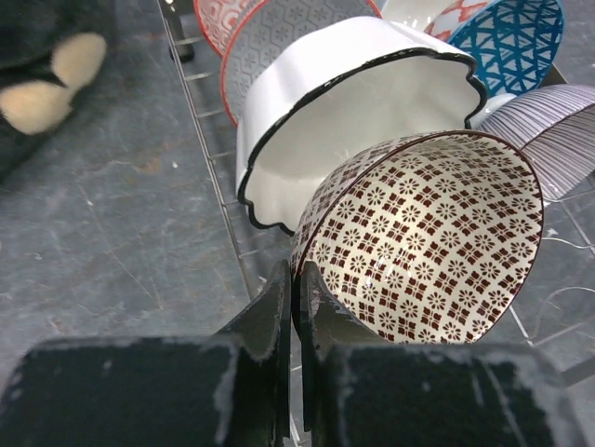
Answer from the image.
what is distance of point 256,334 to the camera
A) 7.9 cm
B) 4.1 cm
A) 7.9 cm
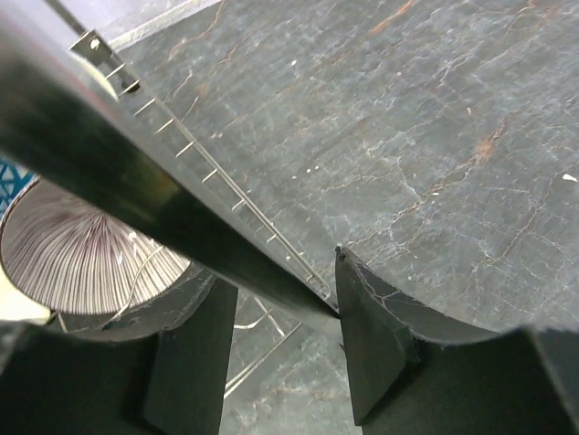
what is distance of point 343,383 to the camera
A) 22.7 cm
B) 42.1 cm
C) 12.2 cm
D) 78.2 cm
A) 22.7 cm
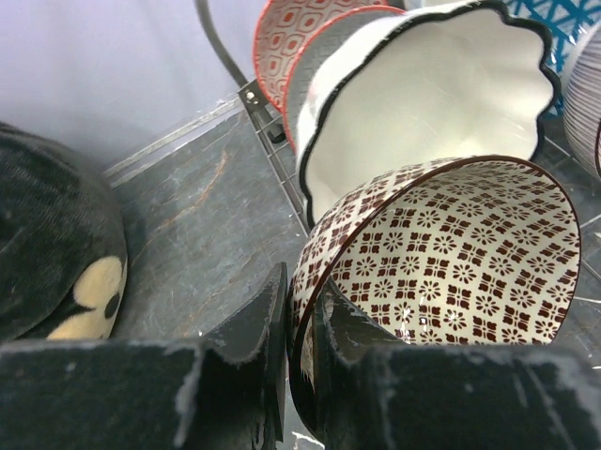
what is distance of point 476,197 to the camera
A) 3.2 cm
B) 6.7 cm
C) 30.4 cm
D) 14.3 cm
D) 14.3 cm
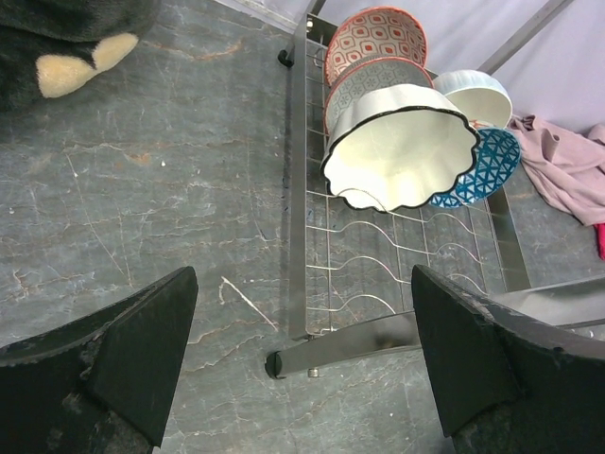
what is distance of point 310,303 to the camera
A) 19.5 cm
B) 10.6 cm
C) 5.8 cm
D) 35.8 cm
D) 35.8 cm
